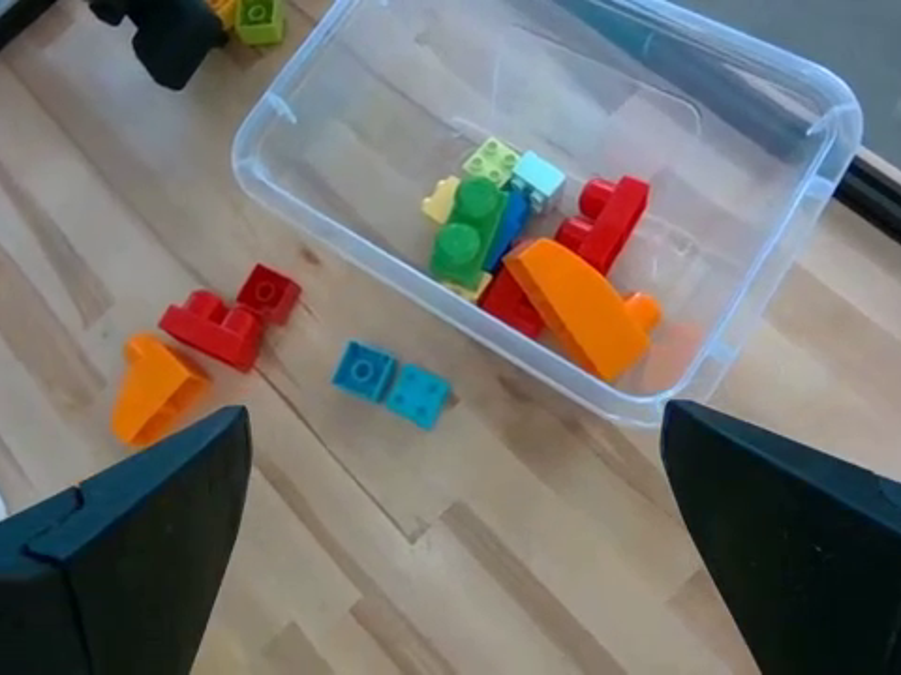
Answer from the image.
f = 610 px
quick check: the orange block seen at (601, 325) left or right of the tool tip
Tell me briefly.
Right!
my fingertips and the red block seen at (218, 329): how far apart? Answer in a sentence.
It measures 338 mm.
how far the pale yellow block seen at (440, 203) from gripper fingers
Tell me briefly.
Roughly 318 mm.
I need the approach-axis distance from the fingertips to the orange block seen at (601, 325). Tell me briefly.
246 mm from the fingertips.
